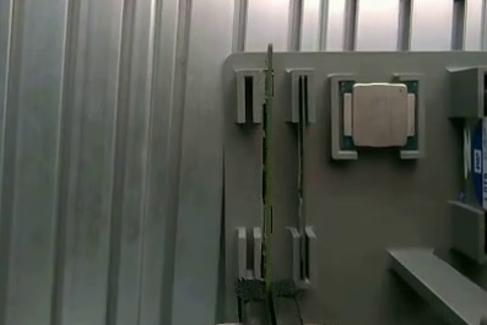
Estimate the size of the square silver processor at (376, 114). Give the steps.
Real size: about 4.3 cm
Edge pixels: (346, 114), (410, 114)
Size in the image = 410 - 346 = 64 px
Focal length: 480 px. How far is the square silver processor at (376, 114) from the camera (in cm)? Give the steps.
Distance from the camera = focal length * real size / size in the image = 480 * 4.3 / 64 = 32.2 cm
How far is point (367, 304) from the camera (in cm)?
33.8
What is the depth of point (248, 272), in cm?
32.3
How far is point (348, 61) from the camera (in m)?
0.34
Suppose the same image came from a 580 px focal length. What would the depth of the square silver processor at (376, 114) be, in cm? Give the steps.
Distance from the camera = focal length * real size / size in the image = 580 * 4.3 / 64 = 39.0 cm
